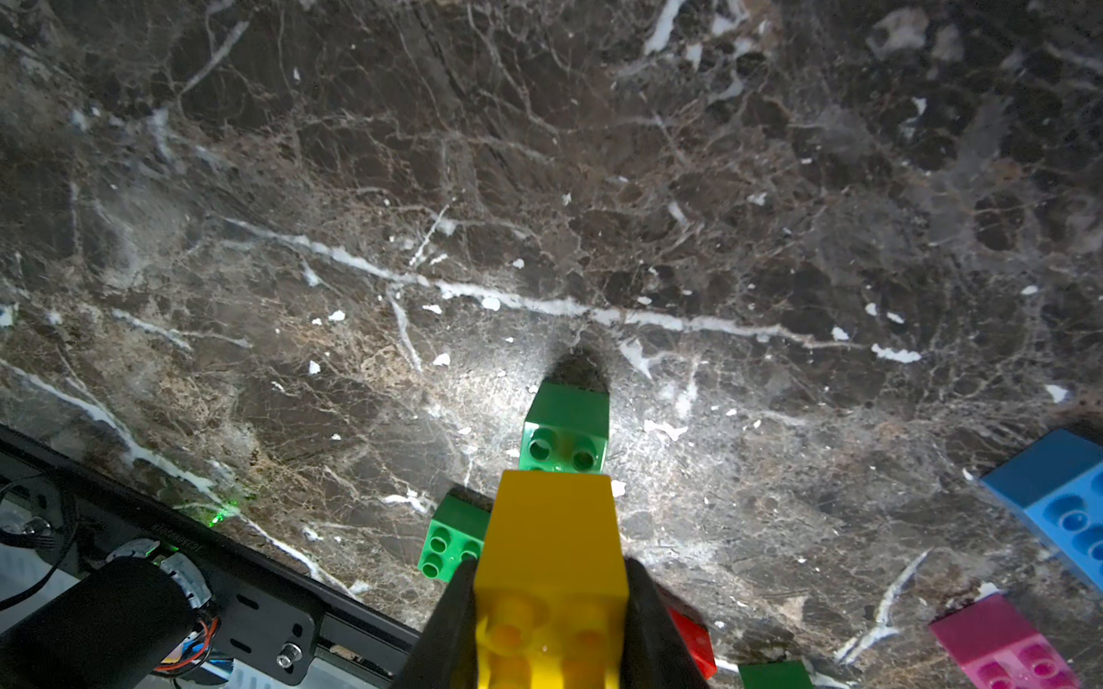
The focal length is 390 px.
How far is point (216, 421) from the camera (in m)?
0.216
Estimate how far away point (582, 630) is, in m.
0.077
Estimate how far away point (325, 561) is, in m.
0.233
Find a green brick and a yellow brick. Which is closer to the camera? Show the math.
Green brick: pixel (565, 438), depth ≈ 14.4 cm
Yellow brick: pixel (549, 577), depth ≈ 8.0 cm
Comparison: 8.0 < 14.4
Closer: yellow brick
